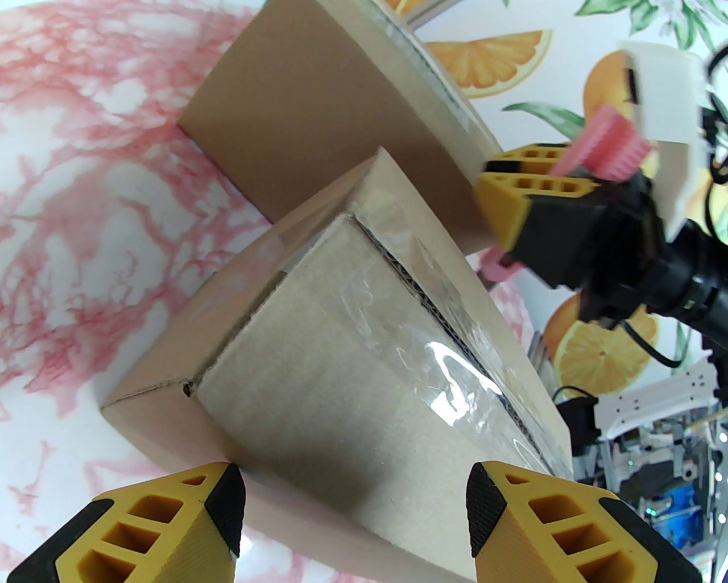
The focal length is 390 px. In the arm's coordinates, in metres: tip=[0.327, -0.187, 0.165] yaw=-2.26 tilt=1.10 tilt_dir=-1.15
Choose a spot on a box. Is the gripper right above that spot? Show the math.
Box: pixel (347, 361)
Where the gripper would land: (333, 470)
Error right in the image: about 0.001 m
Error up in the image: about 0.029 m
Image right, in the arm's axes = (cos(yaw), sin(yaw)) = (cos(-2.26), sin(-2.26)) = (-0.636, -0.772)
Image up, in the arm's axes = (-sin(yaw), cos(yaw)) = (0.772, -0.636)
Move = error right * image right + error up * image up = 0.001 * (-0.636, -0.772) + 0.029 * (0.772, -0.636) = (0.022, -0.019) m
New position = tip + move = (0.327, -0.187) + (0.022, -0.019) = (0.349, -0.206) m
Length of the move = sqrt(0.022^2 + (-0.019)^2) = 0.029 m
Lined up (within 0.02 m)? 0.029 >= 0.02, so no
